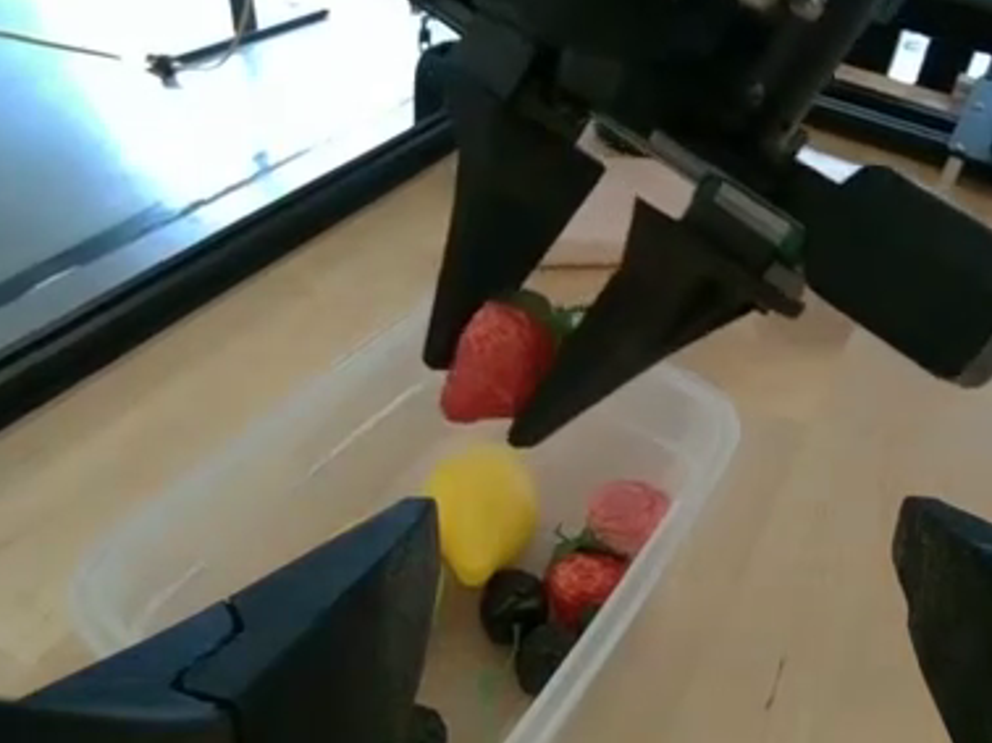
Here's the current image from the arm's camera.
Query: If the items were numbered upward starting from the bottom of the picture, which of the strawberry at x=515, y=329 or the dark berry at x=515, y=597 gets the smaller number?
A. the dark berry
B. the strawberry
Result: A
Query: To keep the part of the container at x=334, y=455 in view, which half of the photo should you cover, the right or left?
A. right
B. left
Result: A
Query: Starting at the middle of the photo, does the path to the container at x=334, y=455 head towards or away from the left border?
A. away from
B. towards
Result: B
